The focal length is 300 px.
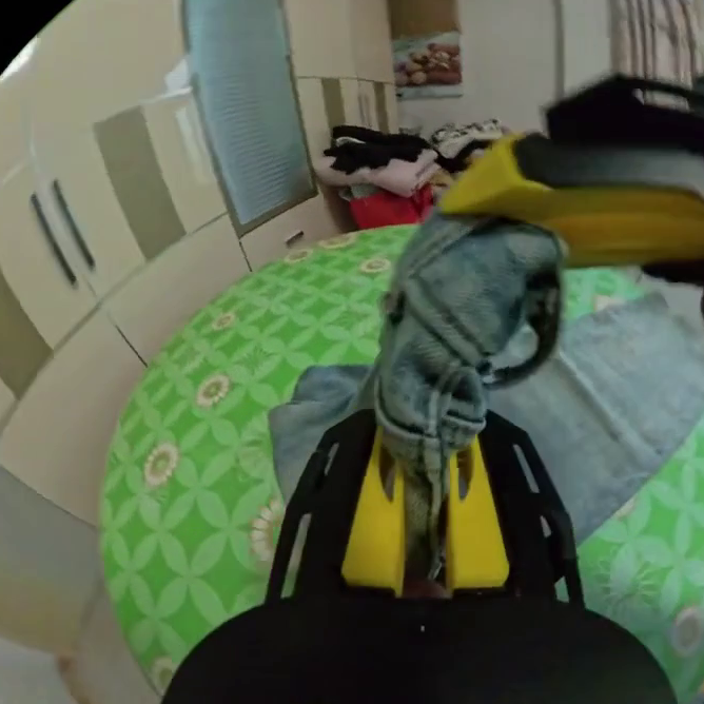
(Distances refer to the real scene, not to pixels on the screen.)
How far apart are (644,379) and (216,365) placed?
748mm

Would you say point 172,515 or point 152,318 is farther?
point 152,318

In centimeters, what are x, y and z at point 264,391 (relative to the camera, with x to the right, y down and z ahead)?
(-13.5, 5.7, 44.5)

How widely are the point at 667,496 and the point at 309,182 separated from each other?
1438 mm

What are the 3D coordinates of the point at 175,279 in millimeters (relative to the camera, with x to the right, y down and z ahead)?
(-517, -221, 791)

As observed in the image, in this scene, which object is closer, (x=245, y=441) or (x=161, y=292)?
(x=245, y=441)

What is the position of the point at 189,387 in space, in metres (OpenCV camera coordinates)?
(-0.292, 0.052, 0.492)

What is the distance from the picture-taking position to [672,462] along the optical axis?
0.211m

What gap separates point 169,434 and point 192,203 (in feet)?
2.252

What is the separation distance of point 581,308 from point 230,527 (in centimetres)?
70.4

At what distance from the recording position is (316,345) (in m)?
0.502

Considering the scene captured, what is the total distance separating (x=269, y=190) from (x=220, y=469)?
0.998 metres

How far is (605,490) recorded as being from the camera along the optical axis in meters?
0.224

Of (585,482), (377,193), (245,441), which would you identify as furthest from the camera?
(377,193)

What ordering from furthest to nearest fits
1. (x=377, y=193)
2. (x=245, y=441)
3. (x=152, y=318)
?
(x=377, y=193) → (x=152, y=318) → (x=245, y=441)

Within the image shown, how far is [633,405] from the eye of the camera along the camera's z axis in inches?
11.68

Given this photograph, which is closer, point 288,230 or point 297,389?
point 297,389

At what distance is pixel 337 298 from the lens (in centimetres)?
59.8

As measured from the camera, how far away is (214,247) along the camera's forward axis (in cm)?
88.5

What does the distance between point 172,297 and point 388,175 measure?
0.854m

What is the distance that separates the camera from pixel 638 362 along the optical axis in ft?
1.182

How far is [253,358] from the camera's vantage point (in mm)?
507

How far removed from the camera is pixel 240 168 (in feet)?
2.867
